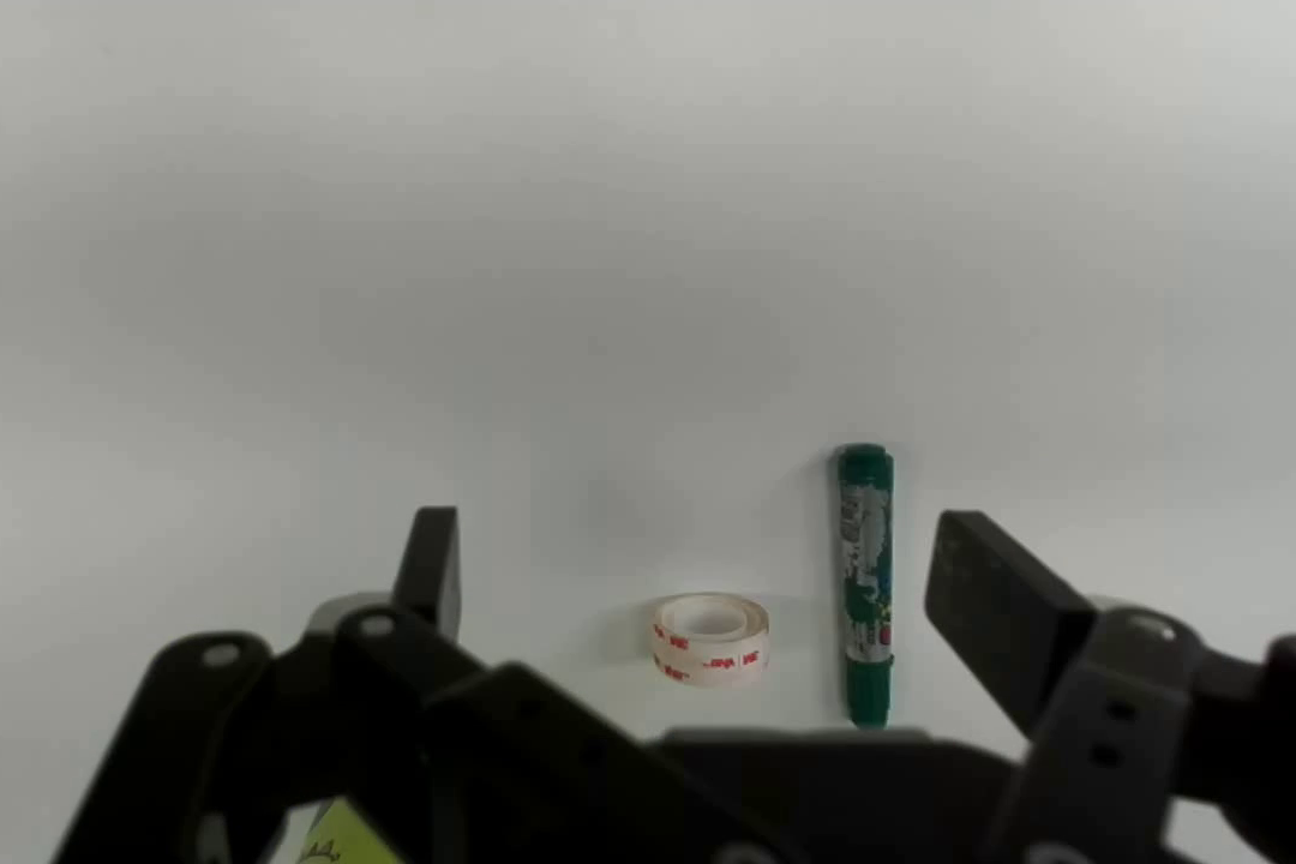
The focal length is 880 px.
Operator: Judging by the image, how wide do you think the small white tape roll is in centimetres?
Robot: 4.3cm.
Operator: Where along the depth axis is the marker, counting from the camera in centimetres?
Robot: 33.5cm.
Operator: What's the distance to the small white tape roll from the camera position in centimetres?
Robot: 31.9cm.
